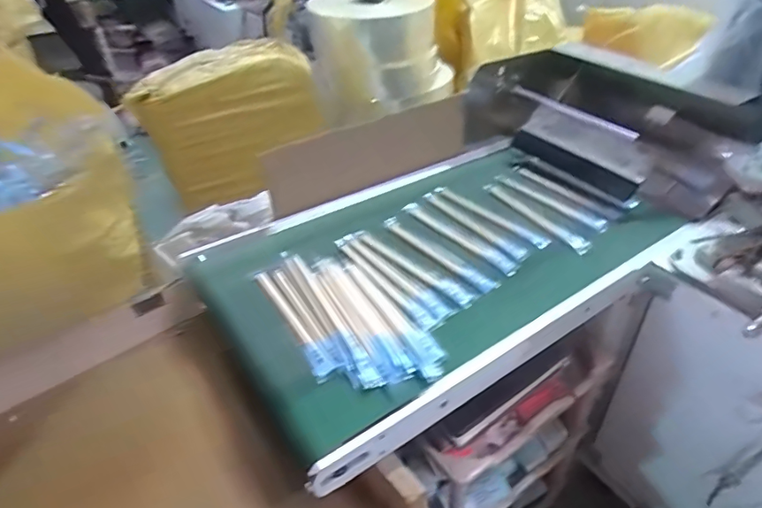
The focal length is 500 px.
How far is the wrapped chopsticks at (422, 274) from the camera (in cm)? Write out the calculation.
Edge pixels: (352, 235), (471, 302)
Actual span ≈ 19.8 cm
Apparent span = √((471 - 352)² + (302 - 235)²) = 137 px
Distance from the camera = focal length × actual span / apparent span = 500 × 19.8 / 137 = 72.3 cm
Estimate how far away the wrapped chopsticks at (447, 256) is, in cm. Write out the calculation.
Edge pixels: (385, 220), (492, 289)
Actual span ≈ 18.9 cm
Apparent span = √((492 - 385)² + (289 - 220)²) = 127 px
Distance from the camera = focal length × actual span / apparent span = 500 × 18.9 / 127 = 74.4 cm
